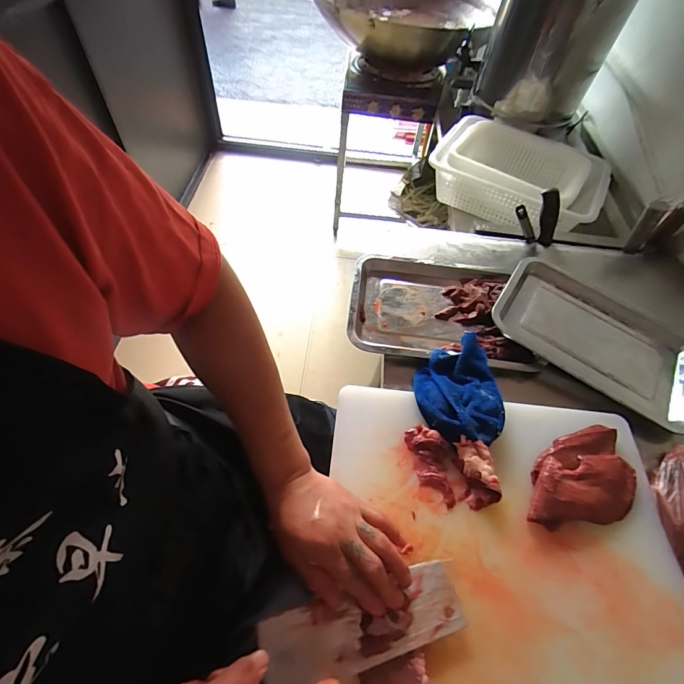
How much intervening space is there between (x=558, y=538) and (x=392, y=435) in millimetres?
216

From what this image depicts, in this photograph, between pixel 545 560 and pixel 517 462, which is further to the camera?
pixel 517 462

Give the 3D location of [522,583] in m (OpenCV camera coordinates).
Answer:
(0.192, 0.256, 0.399)

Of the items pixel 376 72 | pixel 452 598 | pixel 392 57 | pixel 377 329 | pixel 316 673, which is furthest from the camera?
pixel 376 72

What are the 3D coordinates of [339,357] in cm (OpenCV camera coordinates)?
(-0.9, 6.1, 151.3)

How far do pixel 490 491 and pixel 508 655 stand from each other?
0.492ft

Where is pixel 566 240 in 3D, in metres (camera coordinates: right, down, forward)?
(0.465, -0.209, 0.776)

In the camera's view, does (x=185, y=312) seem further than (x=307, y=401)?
No

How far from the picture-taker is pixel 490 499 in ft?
1.45

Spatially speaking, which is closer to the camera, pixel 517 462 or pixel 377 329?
pixel 517 462

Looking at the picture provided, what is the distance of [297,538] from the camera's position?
36.6 centimetres

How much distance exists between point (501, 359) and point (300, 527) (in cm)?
37.8

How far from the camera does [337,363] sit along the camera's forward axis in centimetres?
150.7

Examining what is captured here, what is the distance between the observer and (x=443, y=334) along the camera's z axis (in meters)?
0.60

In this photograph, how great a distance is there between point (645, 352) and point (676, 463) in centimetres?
20.0

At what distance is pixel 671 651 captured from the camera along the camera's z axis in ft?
1.23

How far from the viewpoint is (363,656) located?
349 mm

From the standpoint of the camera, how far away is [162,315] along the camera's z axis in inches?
12.61

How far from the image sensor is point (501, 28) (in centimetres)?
90.6

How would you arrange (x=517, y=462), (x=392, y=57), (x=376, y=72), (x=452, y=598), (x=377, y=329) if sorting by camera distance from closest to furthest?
1. (x=452, y=598)
2. (x=517, y=462)
3. (x=377, y=329)
4. (x=392, y=57)
5. (x=376, y=72)

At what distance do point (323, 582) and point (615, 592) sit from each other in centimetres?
31.4

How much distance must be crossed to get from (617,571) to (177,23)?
7.955 feet

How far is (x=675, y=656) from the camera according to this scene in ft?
1.22
